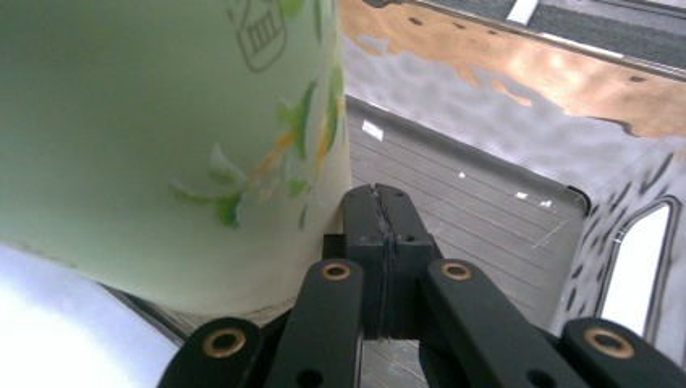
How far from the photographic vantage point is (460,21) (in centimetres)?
14.3

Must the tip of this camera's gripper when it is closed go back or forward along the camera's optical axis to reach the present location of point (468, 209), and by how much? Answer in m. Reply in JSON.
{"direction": "forward", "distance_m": 0.068}

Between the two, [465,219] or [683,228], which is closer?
[683,228]

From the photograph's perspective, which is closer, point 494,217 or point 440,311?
point 440,311

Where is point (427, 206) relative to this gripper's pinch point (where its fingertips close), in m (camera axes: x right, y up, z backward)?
(0.036, 0.002, -0.071)

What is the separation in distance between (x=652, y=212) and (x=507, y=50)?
3.15 inches

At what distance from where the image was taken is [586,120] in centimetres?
15.0

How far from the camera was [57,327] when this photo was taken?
166 mm

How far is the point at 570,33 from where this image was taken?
3.731 feet

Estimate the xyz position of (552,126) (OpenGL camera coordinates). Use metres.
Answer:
(0.097, 0.031, -0.160)

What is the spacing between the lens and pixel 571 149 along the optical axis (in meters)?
0.164

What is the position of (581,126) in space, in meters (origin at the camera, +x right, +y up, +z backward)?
(0.105, 0.030, -0.153)

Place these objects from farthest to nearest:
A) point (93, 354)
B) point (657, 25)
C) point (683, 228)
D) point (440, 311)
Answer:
point (657, 25) > point (93, 354) > point (683, 228) > point (440, 311)

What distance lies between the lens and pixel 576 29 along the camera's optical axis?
44.89 inches

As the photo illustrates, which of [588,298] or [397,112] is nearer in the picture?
[588,298]

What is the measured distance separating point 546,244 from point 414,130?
0.091m

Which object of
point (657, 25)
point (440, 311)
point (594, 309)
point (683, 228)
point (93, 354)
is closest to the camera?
point (440, 311)

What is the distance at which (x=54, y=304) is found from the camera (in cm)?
17.2

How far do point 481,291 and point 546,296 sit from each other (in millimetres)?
119

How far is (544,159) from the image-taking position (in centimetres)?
17.7

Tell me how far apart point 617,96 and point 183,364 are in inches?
6.64

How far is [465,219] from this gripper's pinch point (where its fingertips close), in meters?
0.085

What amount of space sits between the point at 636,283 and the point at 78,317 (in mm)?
231

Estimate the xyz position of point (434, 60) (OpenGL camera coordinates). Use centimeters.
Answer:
(4.4, 6.4, -16.6)

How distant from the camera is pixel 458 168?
0.191 m

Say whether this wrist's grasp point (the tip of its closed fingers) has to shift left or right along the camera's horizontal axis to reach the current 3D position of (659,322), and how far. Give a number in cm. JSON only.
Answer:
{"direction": "right", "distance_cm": 7.6}

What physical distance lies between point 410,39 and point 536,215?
10.7 cm
